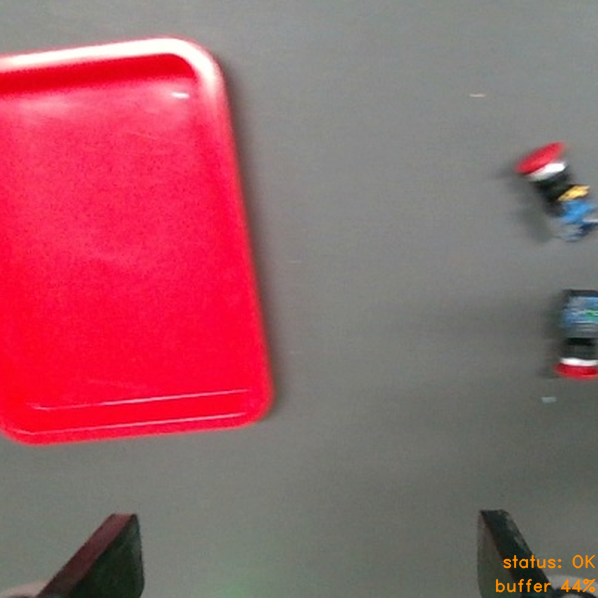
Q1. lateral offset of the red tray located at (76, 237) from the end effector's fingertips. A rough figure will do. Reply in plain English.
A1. The lateral offset of the red tray located at (76, 237) from the gripper fingertips is 231 mm to the left.

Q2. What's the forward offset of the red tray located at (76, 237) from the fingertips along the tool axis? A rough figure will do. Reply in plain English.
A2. The red tray located at (76, 237) lies ahead of the gripper tips, along the gripper axis, by 356 mm.

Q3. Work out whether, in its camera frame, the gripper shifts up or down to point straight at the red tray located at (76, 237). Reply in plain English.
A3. To line up on the red tray located at (76, 237), the camera view shows the gripper should go up.

